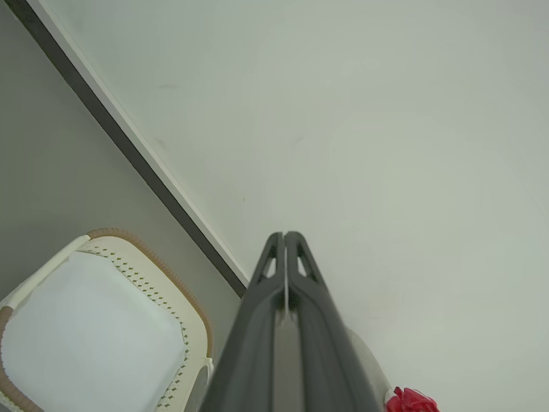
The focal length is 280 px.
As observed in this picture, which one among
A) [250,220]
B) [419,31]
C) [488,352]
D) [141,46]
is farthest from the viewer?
[488,352]

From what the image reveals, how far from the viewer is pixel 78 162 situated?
1.784 ft

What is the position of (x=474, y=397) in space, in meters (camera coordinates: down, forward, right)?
(0.713, 0.959, 0.743)

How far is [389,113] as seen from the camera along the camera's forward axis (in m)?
0.519

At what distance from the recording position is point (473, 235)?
2.039 feet

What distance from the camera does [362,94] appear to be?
509 millimetres

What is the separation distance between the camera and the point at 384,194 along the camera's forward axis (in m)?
0.604

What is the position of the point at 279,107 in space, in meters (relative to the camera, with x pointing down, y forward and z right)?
(-0.189, 0.545, 0.010)

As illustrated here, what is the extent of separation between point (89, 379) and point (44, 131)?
1.411ft

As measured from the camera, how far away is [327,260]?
2.385 ft

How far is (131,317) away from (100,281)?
8.0cm

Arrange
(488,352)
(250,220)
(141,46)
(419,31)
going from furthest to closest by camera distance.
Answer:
(488,352)
(250,220)
(141,46)
(419,31)

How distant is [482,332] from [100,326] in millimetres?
960

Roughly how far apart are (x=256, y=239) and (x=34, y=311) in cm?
47.2

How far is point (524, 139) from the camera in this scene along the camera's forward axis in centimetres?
50.2

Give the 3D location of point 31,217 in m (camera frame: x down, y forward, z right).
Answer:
(0.019, 0.443, -0.390)

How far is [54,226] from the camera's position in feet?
1.538

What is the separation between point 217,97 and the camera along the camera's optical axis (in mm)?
553

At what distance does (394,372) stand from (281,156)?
881 millimetres

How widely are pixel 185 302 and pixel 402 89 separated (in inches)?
21.13

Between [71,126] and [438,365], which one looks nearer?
[71,126]

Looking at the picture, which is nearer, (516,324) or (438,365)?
(516,324)

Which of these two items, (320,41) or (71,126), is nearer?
(320,41)
